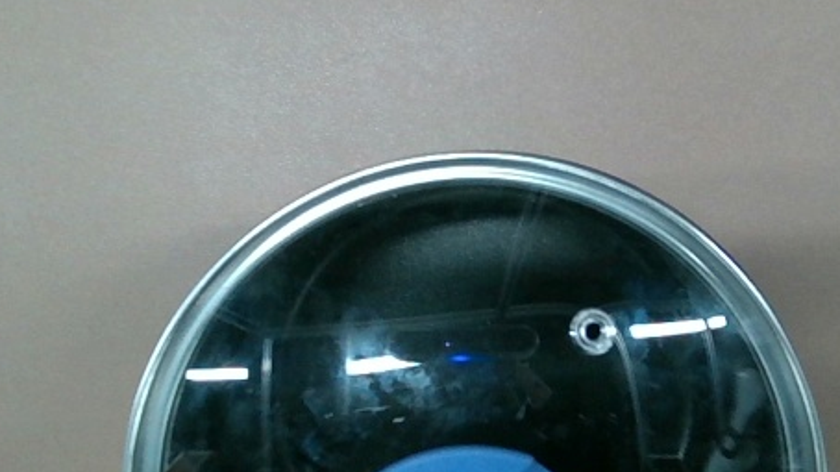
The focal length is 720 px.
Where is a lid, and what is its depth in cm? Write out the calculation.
Pixel: (517, 302)
Endpoints: (135, 405), (800, 374)
Apparent size = √((800 − 135)² + (405 − 374)²) = 666 px
Actual size ≈ 15.8 cm
Depth = focal length × actual size / apparent size = 720 × 15.8 / 666 = 17.1 cm
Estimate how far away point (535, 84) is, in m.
0.255
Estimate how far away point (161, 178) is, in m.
0.257
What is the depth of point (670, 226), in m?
0.176
